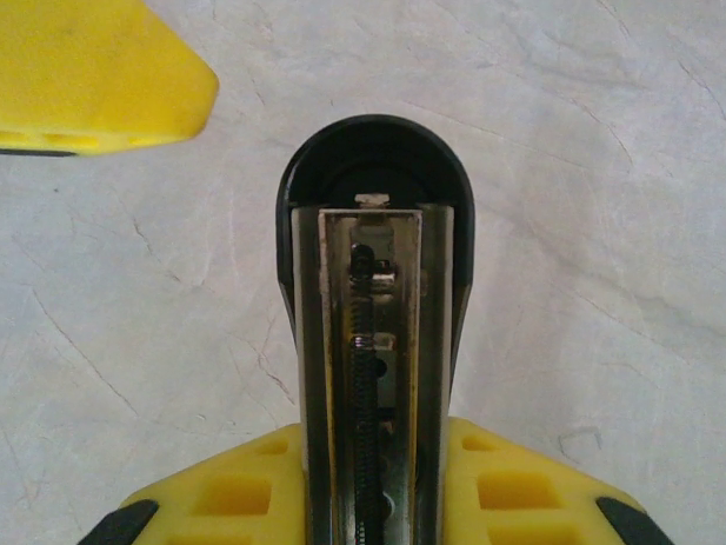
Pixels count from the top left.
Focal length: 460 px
### nearer the camera? the spot at 52,40 or the spot at 615,243
Tell me briefly.
the spot at 52,40

### Depth ordering question: the spot at 606,123 in front of the rounded black nose at 371,152 relative to the camera?
nope

### The spot at 465,18 is it farther from camera than the spot at 380,164?
yep

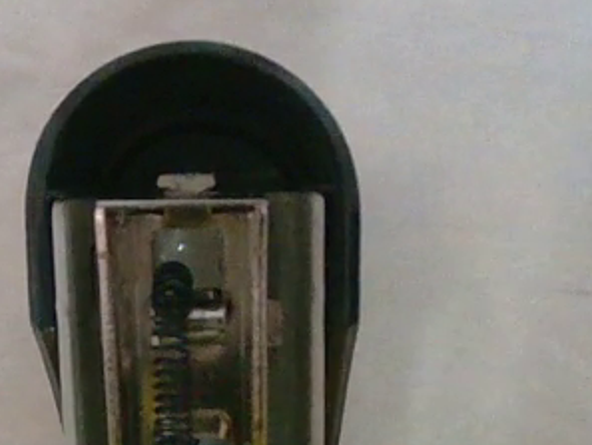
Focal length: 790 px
### nearer the camera? the spot at 499,188 or the stapler at 188,332
Tell me briefly.
the stapler at 188,332

### Depth ordering question: the spot at 276,412 in front of the spot at 375,428 relative to the camera?
yep

### The spot at 144,206 is it farther from camera than the spot at 523,300?
nope

